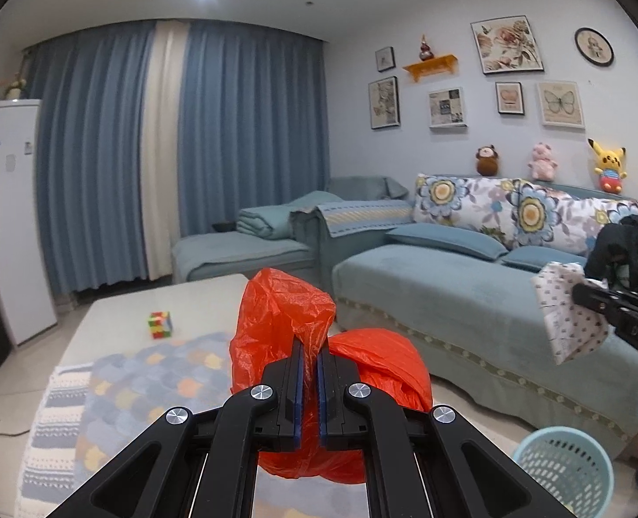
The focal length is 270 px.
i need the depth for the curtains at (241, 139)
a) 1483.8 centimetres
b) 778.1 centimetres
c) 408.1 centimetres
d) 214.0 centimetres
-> d
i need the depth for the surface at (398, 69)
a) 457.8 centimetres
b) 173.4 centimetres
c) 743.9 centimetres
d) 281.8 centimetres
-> b
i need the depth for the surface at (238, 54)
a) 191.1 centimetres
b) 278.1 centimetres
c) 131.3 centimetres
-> a
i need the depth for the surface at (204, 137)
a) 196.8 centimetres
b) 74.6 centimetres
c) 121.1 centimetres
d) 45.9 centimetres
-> a
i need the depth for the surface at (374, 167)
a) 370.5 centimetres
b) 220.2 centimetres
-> b
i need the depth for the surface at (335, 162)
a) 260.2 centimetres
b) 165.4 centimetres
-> a
